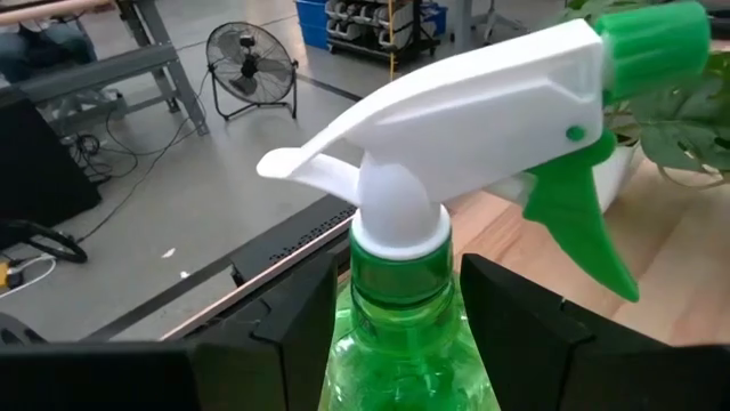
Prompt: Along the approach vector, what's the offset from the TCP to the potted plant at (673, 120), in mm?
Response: 76 mm

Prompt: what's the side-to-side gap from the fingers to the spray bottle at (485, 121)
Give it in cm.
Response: 1.5 cm to the right

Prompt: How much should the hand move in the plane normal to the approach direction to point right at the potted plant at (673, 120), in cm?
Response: 13.0 cm to the right and 3.6 cm up

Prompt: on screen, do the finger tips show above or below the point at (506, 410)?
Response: above

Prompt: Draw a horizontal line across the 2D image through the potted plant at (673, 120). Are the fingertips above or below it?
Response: below

